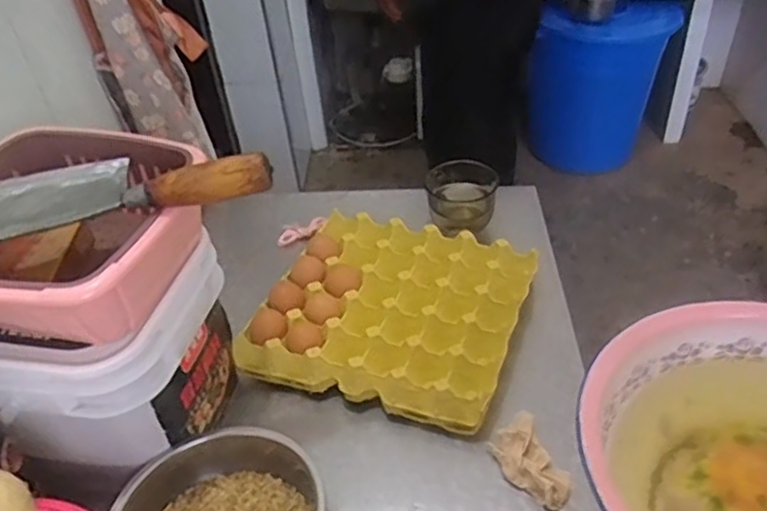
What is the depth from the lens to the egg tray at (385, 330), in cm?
80.7
